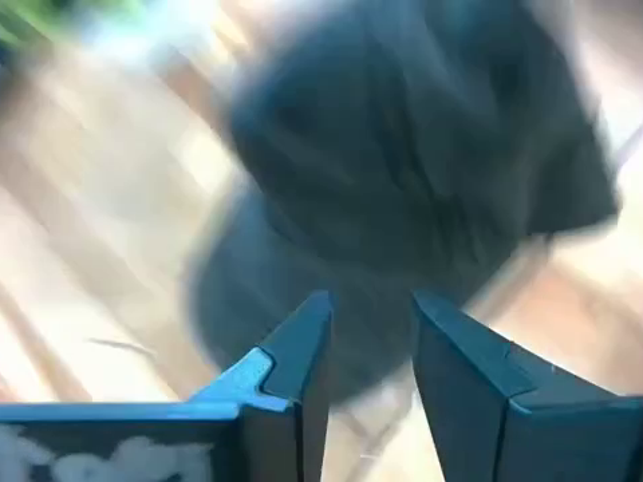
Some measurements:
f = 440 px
Question: Is point (582,43) at a shallower depth than point (253,359)?
(A) Yes
(B) No
Answer: (B) No

Question: Quick one: depth of point (208,252)?
(A) 613 millimetres
(B) 137 millimetres
(C) 289 millimetres
Answer: (C) 289 millimetres

Question: Between point (131,153) and point (319,441), what's closest to the camera?
(A) point (131,153)
(B) point (319,441)
Answer: (B) point (319,441)

Question: Could you check if point (165,322) is closer to the camera than 600 millimetres?
(A) No
(B) Yes
Answer: (B) Yes

Question: How far from the camera would you say point (184,301) is?
(A) 160 millimetres
(B) 296 millimetres
Answer: (B) 296 millimetres

Question: How far do you reckon point (253,359) is from point (319,441)?
(A) 50 millimetres
(B) 106 millimetres
(C) 23 millimetres
Answer: (C) 23 millimetres

